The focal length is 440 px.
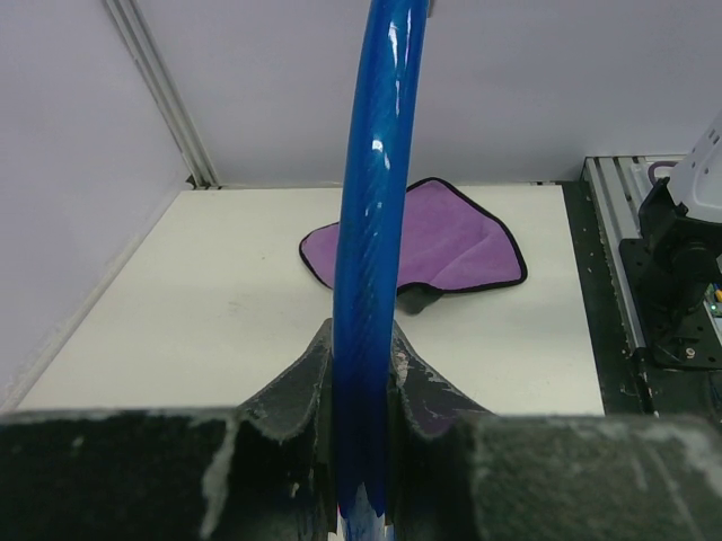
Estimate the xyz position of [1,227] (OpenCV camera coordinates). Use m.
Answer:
(-0.455, -0.053, 0.541)

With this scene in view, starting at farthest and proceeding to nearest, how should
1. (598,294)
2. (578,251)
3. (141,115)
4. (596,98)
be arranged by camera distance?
(141,115)
(596,98)
(578,251)
(598,294)

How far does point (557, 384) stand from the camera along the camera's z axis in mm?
476

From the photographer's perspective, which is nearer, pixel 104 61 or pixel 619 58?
pixel 619 58

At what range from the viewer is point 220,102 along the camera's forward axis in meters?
0.790

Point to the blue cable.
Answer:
(372, 203)

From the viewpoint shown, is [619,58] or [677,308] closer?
[677,308]

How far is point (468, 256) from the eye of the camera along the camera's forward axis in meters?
0.596

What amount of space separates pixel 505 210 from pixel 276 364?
416mm

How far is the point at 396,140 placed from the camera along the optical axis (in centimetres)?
8.4

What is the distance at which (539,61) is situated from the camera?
649 mm

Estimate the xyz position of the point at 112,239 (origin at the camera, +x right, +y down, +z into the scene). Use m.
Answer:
(-0.414, -0.049, 0.708)

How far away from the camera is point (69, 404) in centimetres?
54.6

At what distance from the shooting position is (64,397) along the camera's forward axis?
555mm

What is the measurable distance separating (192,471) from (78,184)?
75.3 centimetres

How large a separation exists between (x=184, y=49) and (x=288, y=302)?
0.473 metres

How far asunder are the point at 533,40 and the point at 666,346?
1.485ft

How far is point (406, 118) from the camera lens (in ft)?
0.281
